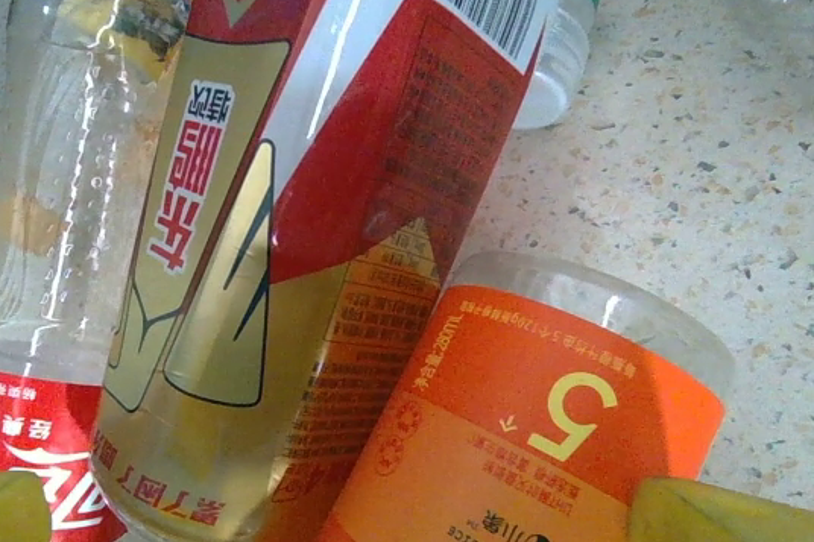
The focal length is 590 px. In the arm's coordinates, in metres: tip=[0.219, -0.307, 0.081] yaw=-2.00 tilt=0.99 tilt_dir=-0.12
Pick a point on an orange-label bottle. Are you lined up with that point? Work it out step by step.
Orange-label bottle: pixel (511, 503)
Spot straight below the gripper: (365, 512)
Error right in the picture ≈ 0.025 m
Error up in the picture ≈ 0.000 m
Picture right, in the arm's axes = (cos(yaw), sin(yaw)) = (cos(-2.00), sin(-2.00)) = (-0.416, -0.909)
Picture up, in the arm's axes = (-sin(yaw), cos(yaw)) = (0.909, -0.416)
Move = error right × picture right + error up × picture up = 0.025 × (-0.416, -0.909) + 0.000 × (0.909, -0.416) = (-0.010, -0.023) m
New position = tip + move = (0.219, -0.307) + (-0.010, -0.023) = (0.209, -0.330) m
Distance to move = √((-0.010)² + (-0.023)²) = 0.025 m
Lined up (within 0.02 m)? 0.025 ≥ 0.02, so no
